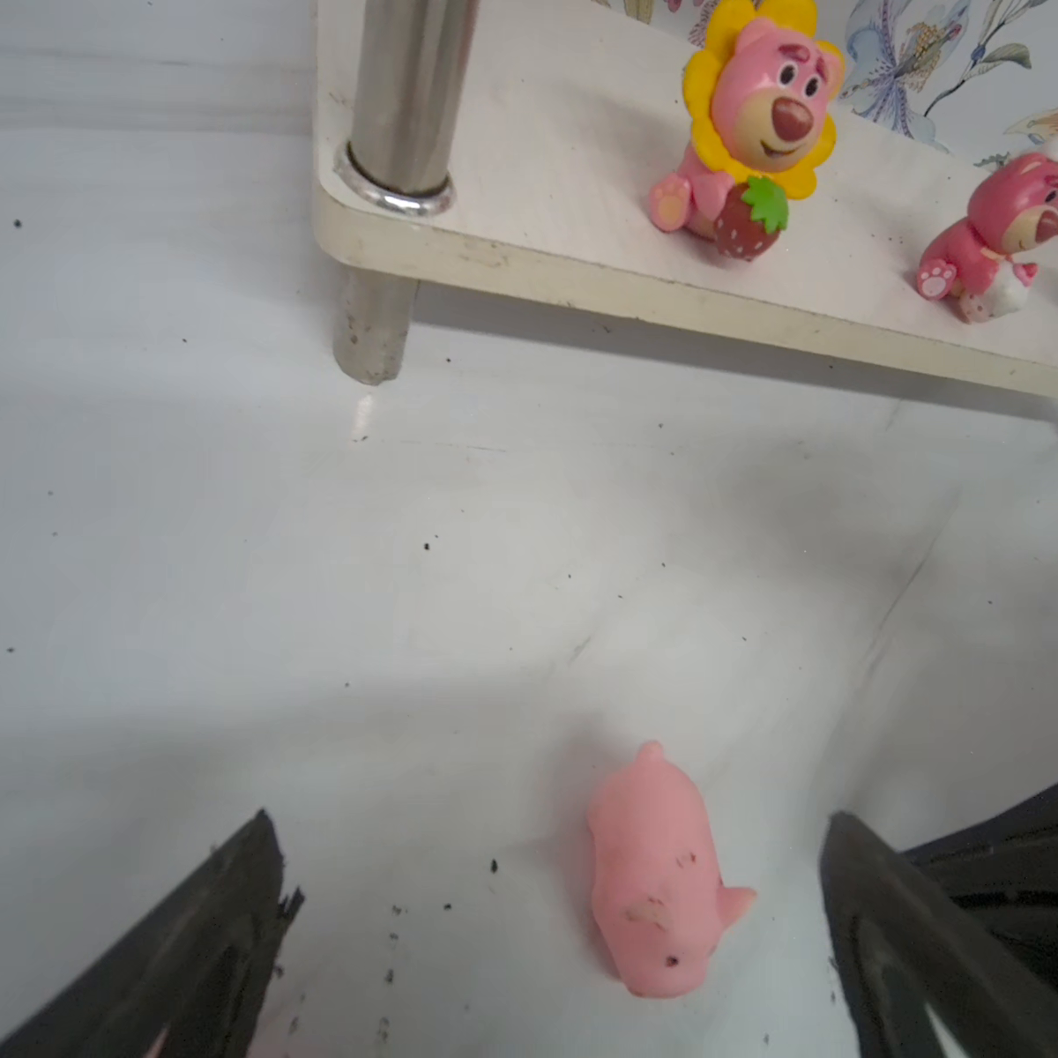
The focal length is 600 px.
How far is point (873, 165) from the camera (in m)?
0.32
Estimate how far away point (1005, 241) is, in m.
0.24
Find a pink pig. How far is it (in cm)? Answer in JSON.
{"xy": [650, 879], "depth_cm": 13.0}
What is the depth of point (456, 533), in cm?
18.9
